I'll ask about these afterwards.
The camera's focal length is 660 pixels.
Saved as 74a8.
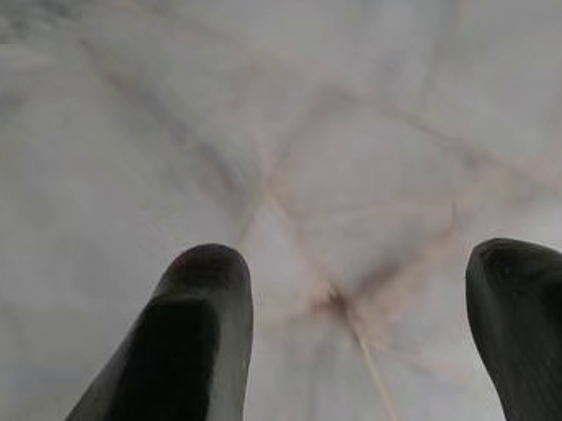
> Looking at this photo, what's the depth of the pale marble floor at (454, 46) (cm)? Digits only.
77.8
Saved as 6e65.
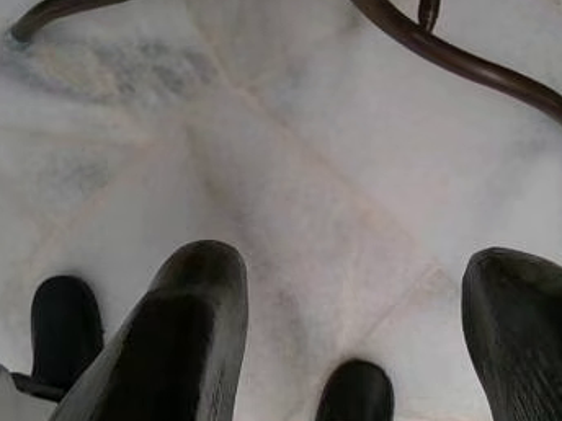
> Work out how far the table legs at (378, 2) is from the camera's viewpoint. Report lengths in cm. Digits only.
52.2
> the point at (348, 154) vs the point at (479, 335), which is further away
point at (348, 154)
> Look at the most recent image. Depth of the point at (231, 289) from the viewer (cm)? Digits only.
8.9
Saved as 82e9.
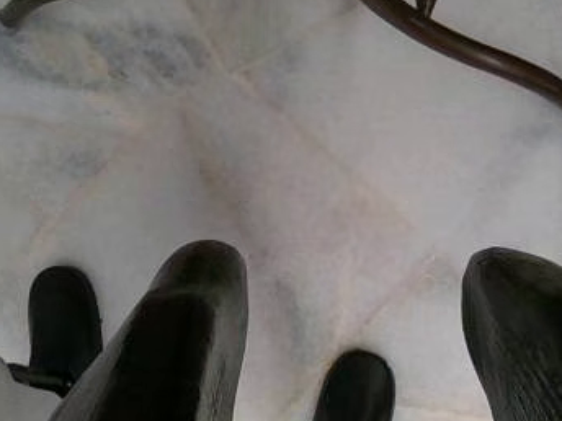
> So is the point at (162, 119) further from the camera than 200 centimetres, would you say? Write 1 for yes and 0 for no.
0
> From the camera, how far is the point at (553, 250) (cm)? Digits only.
64.6
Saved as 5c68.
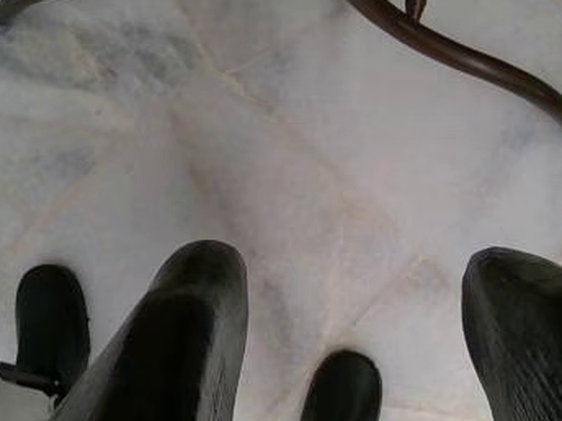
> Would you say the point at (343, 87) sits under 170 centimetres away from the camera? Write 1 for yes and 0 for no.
1
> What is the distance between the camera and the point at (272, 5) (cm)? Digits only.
71.2
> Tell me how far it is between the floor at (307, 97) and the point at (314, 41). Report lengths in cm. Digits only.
6.1
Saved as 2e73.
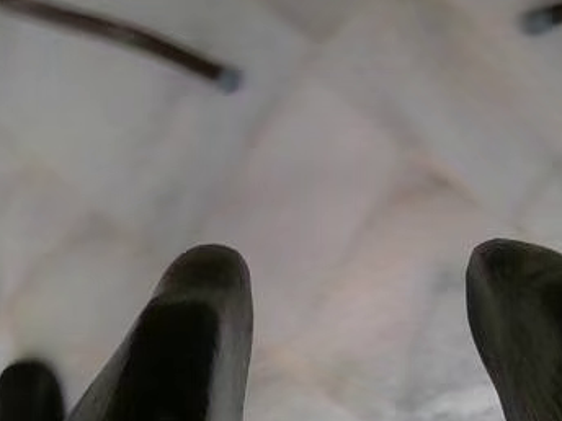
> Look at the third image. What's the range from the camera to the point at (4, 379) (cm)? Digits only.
49.1
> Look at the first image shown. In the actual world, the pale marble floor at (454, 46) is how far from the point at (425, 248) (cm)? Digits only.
25.4
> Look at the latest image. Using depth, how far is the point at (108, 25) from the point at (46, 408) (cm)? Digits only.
38.9
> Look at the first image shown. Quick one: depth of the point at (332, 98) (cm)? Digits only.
76.0
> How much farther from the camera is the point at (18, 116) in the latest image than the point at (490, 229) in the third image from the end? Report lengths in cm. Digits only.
10.1
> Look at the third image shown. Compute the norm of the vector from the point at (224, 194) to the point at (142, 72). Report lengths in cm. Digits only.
16.3
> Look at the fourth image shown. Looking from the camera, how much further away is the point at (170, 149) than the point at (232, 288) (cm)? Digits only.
61.3
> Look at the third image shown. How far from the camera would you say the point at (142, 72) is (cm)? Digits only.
71.5
